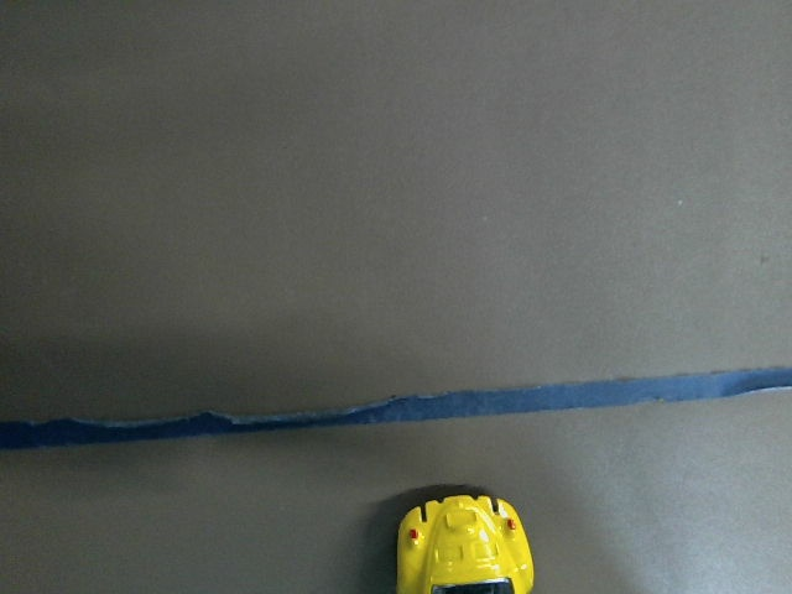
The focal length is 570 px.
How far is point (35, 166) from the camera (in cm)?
17.2
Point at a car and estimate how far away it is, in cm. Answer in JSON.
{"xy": [467, 552], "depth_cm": 18.0}
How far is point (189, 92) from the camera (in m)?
0.170
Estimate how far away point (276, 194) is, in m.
0.178
